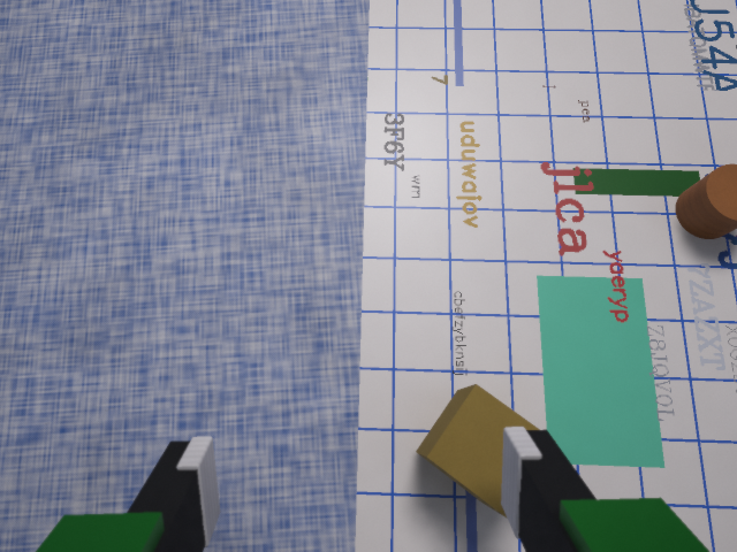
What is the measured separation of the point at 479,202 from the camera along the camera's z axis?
10.16 inches

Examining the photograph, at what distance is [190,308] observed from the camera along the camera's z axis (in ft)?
0.79

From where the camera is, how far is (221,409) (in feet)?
0.75

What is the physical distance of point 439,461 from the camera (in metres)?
0.19

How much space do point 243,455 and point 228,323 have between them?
5.8 centimetres

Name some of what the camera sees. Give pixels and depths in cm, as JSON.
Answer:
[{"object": "cylinder", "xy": [722, 201], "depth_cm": 23.5}, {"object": "block", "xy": [472, 443], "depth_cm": 19.2}]

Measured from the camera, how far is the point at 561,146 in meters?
0.27

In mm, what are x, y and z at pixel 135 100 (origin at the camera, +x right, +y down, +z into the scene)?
(-120, -91, 269)

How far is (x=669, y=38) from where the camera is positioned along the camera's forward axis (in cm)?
28.5

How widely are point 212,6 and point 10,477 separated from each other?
0.25 m

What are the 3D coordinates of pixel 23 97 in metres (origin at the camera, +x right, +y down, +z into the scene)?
(-0.179, -0.093, 0.268)

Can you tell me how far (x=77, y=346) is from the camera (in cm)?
23.5

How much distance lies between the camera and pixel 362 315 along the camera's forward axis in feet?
0.79

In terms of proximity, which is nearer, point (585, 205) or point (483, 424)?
point (483, 424)

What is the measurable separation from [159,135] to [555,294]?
8.16 inches

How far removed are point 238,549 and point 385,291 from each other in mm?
124

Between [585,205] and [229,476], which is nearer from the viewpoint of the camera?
[229,476]
